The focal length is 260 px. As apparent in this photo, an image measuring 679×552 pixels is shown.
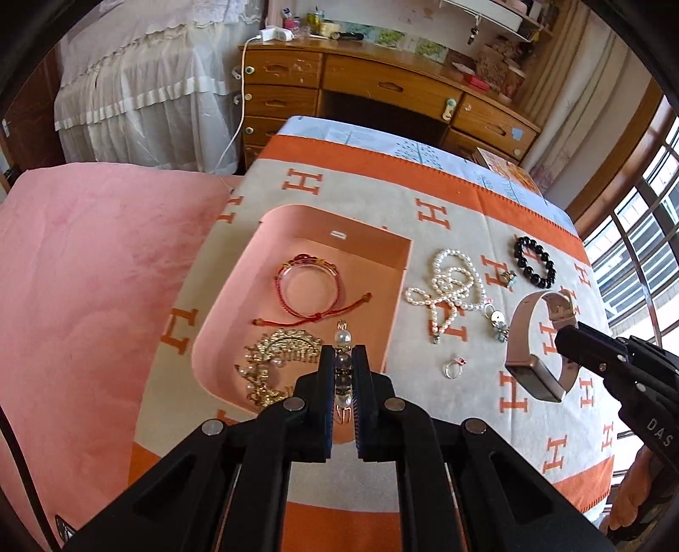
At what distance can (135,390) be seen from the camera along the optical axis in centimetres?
27.1

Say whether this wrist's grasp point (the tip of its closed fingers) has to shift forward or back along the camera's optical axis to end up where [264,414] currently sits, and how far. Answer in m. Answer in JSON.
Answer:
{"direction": "back", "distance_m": 0.057}

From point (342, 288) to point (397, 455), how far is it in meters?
0.186

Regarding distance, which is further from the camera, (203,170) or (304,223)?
(203,170)

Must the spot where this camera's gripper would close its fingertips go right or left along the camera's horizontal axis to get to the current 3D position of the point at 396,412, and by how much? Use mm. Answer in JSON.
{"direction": "right", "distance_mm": 19}

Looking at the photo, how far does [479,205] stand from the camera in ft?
1.151

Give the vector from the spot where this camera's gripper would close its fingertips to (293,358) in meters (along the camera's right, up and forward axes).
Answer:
(-0.036, -0.023, 0.075)

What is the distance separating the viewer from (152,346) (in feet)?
1.013

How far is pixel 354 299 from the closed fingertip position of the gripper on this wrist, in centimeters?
11.5

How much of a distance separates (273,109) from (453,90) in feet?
2.248

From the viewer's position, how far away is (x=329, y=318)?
0.229 metres

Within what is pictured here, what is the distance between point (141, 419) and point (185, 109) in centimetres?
114.1

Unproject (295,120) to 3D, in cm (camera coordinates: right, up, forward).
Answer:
(-7.8, 30.4, 40.2)

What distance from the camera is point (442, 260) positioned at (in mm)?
282

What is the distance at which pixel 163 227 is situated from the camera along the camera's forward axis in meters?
0.404

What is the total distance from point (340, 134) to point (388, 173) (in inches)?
4.92

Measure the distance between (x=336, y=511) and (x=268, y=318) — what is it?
0.176m

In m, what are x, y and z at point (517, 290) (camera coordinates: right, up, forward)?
(0.231, -0.003, 0.281)

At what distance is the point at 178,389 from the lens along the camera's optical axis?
0.590ft

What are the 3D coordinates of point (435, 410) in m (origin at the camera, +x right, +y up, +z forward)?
(0.086, -0.108, 0.201)

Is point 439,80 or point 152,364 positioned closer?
point 152,364

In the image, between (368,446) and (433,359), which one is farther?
(433,359)

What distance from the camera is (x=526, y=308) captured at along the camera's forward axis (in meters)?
0.116

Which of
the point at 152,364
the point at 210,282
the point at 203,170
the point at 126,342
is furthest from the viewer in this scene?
the point at 203,170

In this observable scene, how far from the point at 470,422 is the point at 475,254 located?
0.280m

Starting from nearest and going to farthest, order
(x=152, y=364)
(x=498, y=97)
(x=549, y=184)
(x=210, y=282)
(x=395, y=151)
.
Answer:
(x=152, y=364)
(x=210, y=282)
(x=395, y=151)
(x=498, y=97)
(x=549, y=184)

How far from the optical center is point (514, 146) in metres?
0.726
